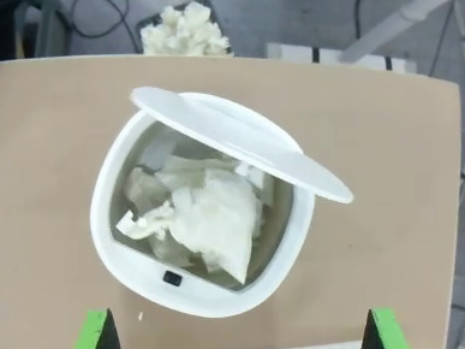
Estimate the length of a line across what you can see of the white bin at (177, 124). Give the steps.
Physical span ≈ 13.4 cm
Opposite edges: (118, 134), (285, 276)
Span in pixels = √((285 − 118)² + (276 − 134)²) = 219 px
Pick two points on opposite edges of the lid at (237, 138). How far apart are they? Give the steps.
Physical span ≈ 10.4 cm
Opposite edges: (133, 89), (351, 193)
Span in pixels = √((351 − 133)² + (193 − 89)²) = 242 px
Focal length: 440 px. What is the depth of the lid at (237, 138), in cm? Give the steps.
Distance from the camera = focal length × physical span ÷ span in pixels = 440 × 10.4 ÷ 242 = 18.9 cm
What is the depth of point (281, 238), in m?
0.29
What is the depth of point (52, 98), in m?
0.35
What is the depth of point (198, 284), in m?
0.27
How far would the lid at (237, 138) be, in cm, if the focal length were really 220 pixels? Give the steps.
Distance from the camera = focal length × physical span ÷ span in pixels = 220 × 10.4 ÷ 242 = 9.5 cm
